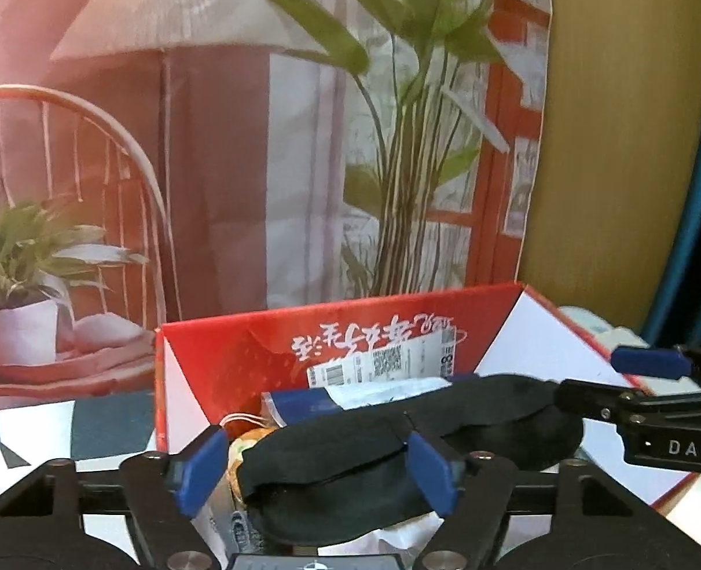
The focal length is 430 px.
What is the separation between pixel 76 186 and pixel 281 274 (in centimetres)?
26.3

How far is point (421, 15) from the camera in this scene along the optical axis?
43.0 cm

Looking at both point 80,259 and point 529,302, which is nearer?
point 529,302

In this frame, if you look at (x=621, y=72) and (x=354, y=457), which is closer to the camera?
(x=354, y=457)

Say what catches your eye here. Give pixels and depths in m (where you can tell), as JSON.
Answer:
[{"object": "soft black fabric eye mask", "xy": [382, 457], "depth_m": 0.222}, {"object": "blue-and-white packet", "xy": [325, 402]}, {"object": "open red-and-white cardboard box", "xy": [220, 358], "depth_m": 0.285}, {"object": "white shipping label", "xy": [382, 367], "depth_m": 0.335}]

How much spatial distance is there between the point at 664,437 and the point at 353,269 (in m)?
0.45

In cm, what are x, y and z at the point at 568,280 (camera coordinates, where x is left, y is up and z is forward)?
(-35.8, 1.4, 64.7)

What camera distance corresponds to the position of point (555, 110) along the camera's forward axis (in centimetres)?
54.7

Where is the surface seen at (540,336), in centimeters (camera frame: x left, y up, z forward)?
(-15.8, -4.0, 33.3)

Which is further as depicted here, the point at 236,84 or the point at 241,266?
the point at 241,266

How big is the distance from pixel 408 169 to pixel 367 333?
26.9cm

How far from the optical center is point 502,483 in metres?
0.08

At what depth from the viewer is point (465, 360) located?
366 millimetres

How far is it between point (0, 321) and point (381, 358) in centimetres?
43.9

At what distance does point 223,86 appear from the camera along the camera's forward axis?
15.48 inches

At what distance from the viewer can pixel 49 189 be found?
36.0 cm

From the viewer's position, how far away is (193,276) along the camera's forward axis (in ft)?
1.57

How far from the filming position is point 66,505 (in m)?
0.06
